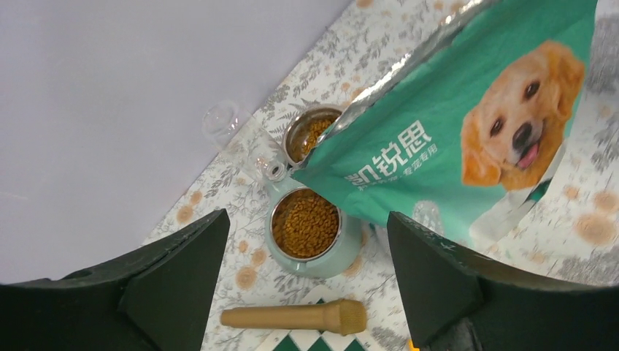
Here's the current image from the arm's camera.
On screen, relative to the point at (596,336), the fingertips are higher.
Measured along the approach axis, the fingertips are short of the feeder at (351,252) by 14cm.
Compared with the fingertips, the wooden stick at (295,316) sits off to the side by 2cm left.
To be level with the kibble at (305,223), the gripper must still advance 19cm.
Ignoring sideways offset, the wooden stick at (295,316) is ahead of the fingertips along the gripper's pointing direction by 6cm.
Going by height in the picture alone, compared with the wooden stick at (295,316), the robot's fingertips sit higher.
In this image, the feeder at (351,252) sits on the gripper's right.
